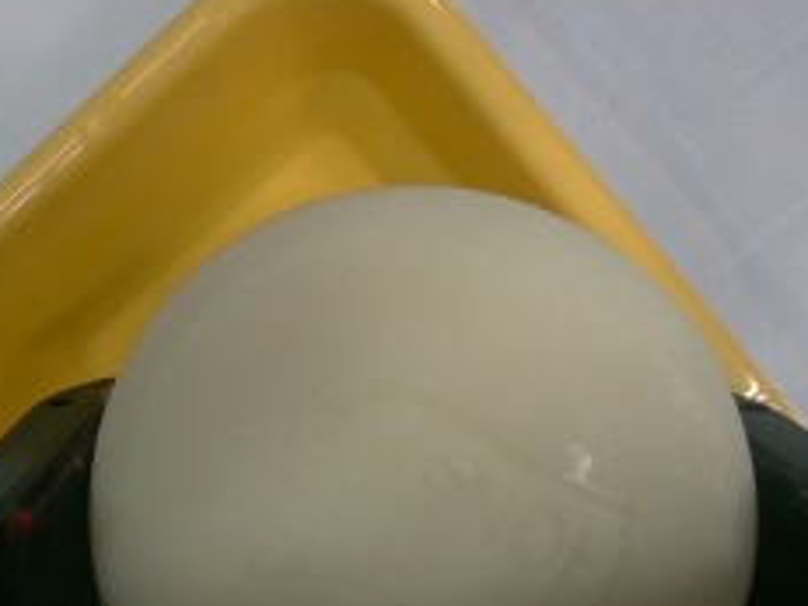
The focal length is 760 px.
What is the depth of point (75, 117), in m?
0.100
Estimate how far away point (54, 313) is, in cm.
12.3
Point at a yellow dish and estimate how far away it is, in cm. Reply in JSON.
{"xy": [306, 92], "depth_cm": 12.0}
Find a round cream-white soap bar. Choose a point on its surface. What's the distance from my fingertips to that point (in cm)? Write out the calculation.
Where the fingertips would meet: at (390, 457), depth ≈ 11.4 cm
Round cream-white soap bar: at (424, 513), depth ≈ 6.6 cm
Forward = object depth − fingertip depth = 6.6 − 11.4 = -4.8 cm
Right of the fingertips ≈ -0.1 cm
Down from the fingertips ≈ 0.2 cm
Straight-line distance = √(forward² + right² + down²) = √((-4.8)² + (-0.1)² + 0.2²) = 4.8 cm
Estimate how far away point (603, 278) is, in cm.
7.1
